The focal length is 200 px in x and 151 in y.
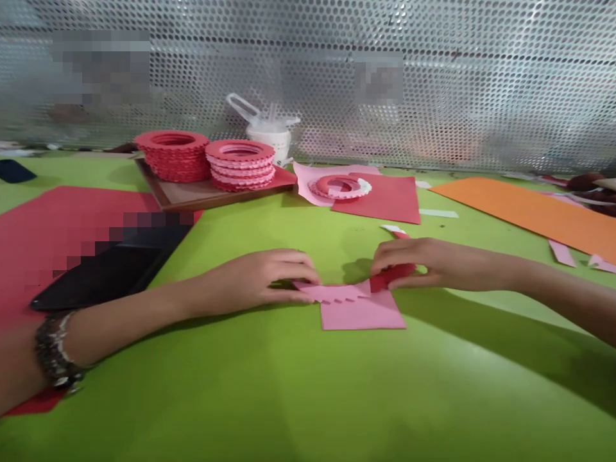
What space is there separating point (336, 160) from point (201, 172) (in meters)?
0.347

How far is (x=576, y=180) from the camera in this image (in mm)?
477

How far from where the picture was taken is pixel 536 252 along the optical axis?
0.897ft

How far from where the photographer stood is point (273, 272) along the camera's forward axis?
176 mm

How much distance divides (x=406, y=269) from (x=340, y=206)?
18.4 centimetres

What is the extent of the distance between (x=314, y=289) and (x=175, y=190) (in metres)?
0.346

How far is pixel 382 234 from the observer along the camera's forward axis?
29.9 cm

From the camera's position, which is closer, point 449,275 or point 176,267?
point 449,275

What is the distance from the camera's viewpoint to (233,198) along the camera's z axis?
360 millimetres

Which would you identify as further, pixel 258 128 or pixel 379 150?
pixel 379 150

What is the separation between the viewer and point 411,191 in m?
0.410

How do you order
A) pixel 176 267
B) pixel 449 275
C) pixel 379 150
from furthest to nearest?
1. pixel 379 150
2. pixel 176 267
3. pixel 449 275

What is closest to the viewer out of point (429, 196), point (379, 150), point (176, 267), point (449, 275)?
point (449, 275)

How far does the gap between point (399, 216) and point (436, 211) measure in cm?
8.2

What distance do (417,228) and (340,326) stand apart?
233mm

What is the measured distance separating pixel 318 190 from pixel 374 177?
16.5 cm

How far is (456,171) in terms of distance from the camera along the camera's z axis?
547mm

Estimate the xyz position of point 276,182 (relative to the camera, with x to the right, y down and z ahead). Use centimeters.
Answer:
(-6.1, -12.6, 40.3)

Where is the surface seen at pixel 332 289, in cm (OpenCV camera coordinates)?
(2.6, 8.0, 20.7)

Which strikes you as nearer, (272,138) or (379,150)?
(272,138)

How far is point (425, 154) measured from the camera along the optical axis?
0.545 m

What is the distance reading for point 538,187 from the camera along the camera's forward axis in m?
0.477

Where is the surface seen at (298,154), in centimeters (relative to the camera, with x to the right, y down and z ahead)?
(-2.4, -27.9, 55.9)
